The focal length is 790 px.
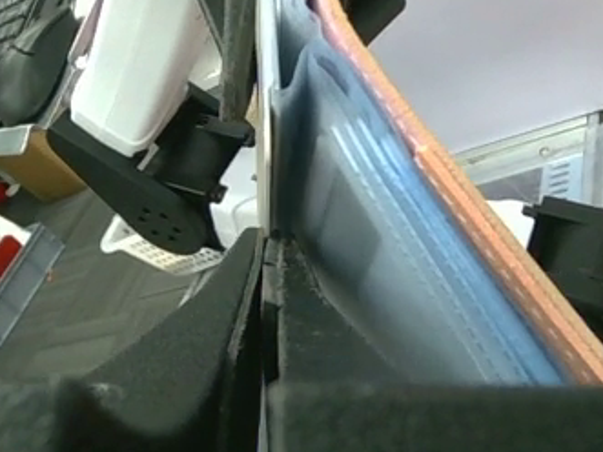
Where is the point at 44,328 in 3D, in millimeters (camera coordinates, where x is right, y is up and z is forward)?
(-1042, -412, 3231)

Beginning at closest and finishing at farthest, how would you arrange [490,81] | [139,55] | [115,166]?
[139,55] → [115,166] → [490,81]

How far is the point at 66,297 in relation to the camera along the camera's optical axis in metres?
3.335

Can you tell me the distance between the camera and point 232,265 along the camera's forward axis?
0.123 metres

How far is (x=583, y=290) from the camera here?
41.8 cm

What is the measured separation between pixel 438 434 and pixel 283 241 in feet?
0.336

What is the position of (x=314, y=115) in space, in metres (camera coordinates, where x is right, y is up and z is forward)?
(0.002, 0.017, 0.118)

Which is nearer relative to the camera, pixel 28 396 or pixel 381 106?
pixel 28 396

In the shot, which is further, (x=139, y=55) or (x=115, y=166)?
(x=115, y=166)

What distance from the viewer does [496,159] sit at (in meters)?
0.773

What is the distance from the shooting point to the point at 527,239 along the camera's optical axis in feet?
1.457

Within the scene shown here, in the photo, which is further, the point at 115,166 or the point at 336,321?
the point at 115,166

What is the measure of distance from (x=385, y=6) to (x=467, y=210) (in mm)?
139

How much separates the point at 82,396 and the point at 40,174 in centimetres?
429.9

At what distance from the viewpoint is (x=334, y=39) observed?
11.2 centimetres

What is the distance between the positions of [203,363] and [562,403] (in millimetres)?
56

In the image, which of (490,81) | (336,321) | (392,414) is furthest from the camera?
(490,81)

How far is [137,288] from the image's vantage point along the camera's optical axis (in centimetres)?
297.9

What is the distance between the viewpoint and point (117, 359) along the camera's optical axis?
0.288ft

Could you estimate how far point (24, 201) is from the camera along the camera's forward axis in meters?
4.329

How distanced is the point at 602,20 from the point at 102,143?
1.455ft

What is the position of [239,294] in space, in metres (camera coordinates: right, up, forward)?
(-0.009, -0.009, 0.110)

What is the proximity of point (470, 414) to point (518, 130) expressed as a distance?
777 mm
